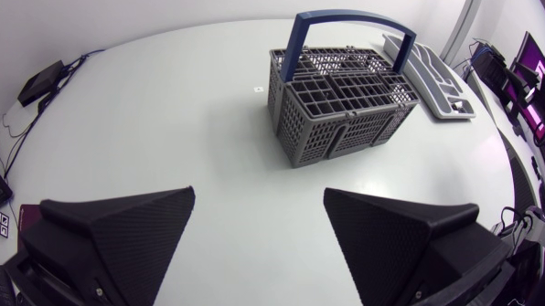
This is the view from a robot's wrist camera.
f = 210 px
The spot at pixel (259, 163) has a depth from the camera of 0.321 m.
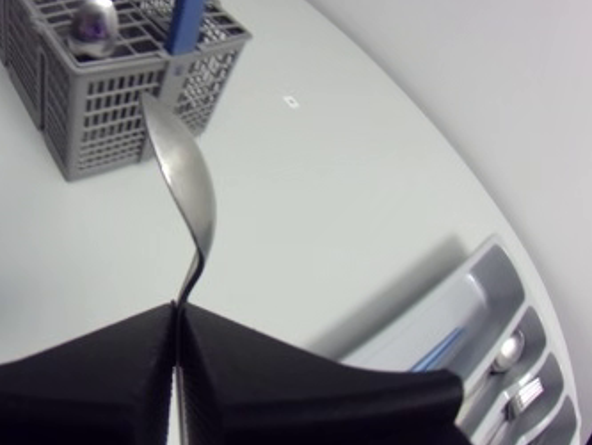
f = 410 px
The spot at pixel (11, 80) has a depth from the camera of 0.291 m.
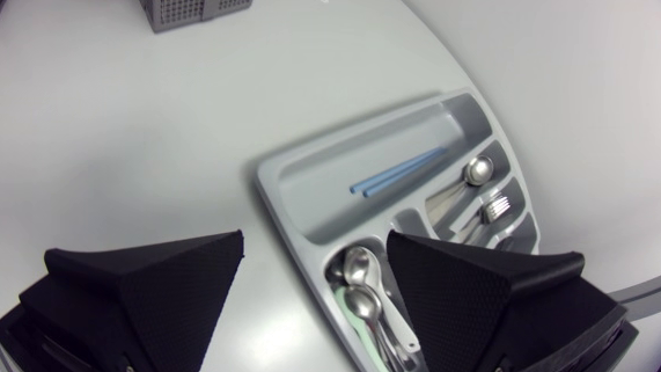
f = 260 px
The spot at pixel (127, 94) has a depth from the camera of 0.195 m.
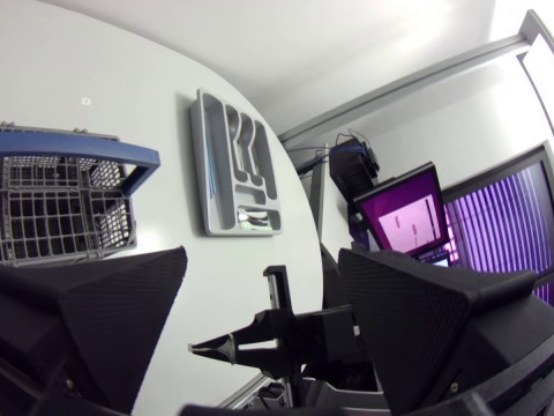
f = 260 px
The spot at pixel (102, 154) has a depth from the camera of 0.171 m.
